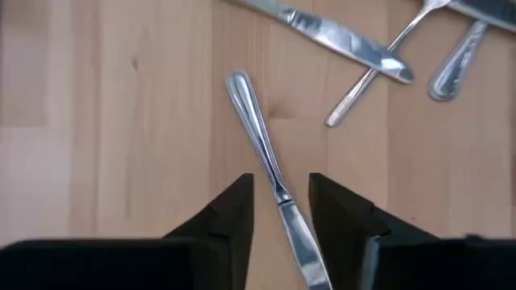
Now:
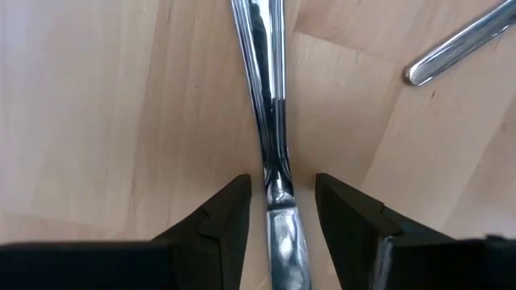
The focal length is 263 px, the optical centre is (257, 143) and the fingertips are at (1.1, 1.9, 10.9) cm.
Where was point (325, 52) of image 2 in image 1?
[284, 124]
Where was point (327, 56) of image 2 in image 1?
[286, 125]
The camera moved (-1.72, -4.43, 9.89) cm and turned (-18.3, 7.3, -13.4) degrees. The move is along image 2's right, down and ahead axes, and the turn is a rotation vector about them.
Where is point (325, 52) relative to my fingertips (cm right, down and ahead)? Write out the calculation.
Same point in image 1: (284, 124)
Lens distortion: small
With the camera's turn undone = (284, 124) rotated by (18.3, -7.3, 13.4) degrees = (265, 39)
Parallax in x = 265 − 325 = -60 px
Pixels from centre = 265 − 257 = 8 px
Depth = (focal length × move right − pixels from centre × move ahead) ÷ parallax = (263 × (-1.72) − 8 × 9.89) ÷ (-60) = (-452.36 − 79.12) ÷ (-60) = -531.48 ÷ (-60) = 8.9 cm
Right of the camera = (x − centre x) × depth ÷ focal length = (325 − 257) × 8.9 ÷ 263 = 2.3 cm
Down from the camera = (y − centre y) × depth ÷ focal length = (52 − 143) × 8.9 ÷ 263 = -3.1 cm
From the fingertips = (right, down, depth) − fingertips = (2.3, -3.1, 8.9) − (1.1, 1.9, 10.9) = (1.2, -5.0, -2.0) cm
Between the fingers? no
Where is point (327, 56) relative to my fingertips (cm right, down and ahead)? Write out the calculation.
Same point in image 1: (286, 125)
Lens distortion: small
With the camera's turn undone = (286, 125) rotated by (18.3, -7.3, 13.4) degrees = (267, 41)
Parallax in x = 267 − 327 = -60 px
Pixels from centre = 267 − 257 = 10 px
Depth = (focal length × move right − pixels from centre × move ahead) ÷ parallax = (263 × (-1.72) − 10 × 9.89) ÷ (-60) = (-452.36 − 98.9) ÷ (-60) = -551.26 ÷ (-60) = 9.2 cm
Right of the camera = (x − centre x) × depth ÷ focal length = (327 − 257) × 9.2 ÷ 263 = 2.4 cm
Down from the camera = (y − centre y) × depth ÷ focal length = (56 − 143) × 9.2 ÷ 263 = -3.0 cm
From the fingertips = (right, down, depth) − fingertips = (2.4, -3.0, 9.2) − (1.1, 1.9, 10.9) = (1.3, -4.9, -1.7) cm
Between the fingers? no
